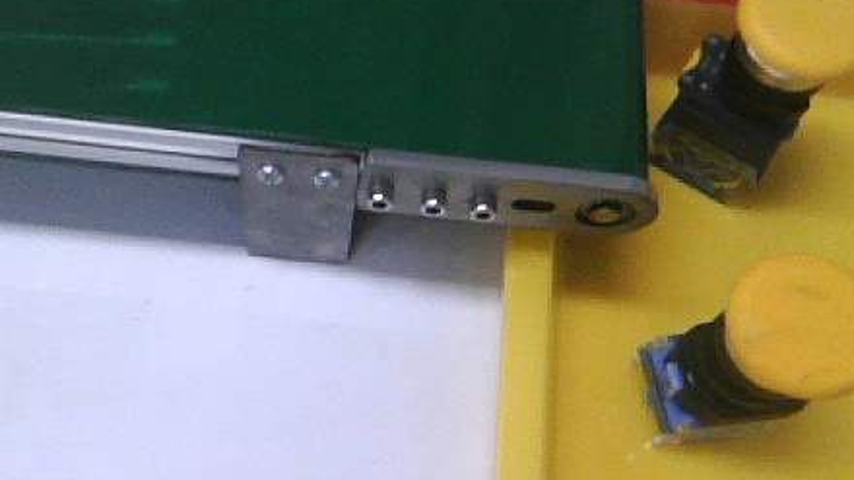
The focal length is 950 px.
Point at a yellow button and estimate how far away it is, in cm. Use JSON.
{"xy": [804, 327], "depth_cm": 23.8}
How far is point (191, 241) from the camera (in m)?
0.323
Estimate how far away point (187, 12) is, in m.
0.271
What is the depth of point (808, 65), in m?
0.263
